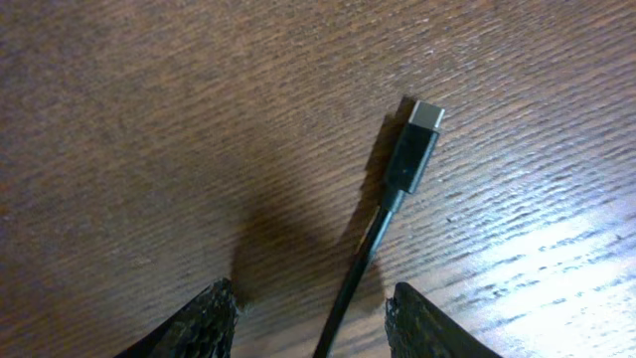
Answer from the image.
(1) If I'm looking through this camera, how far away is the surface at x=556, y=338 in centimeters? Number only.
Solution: 10.9
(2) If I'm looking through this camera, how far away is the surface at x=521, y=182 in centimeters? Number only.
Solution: 10.1
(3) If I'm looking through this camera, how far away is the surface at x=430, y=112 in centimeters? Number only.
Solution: 9.5
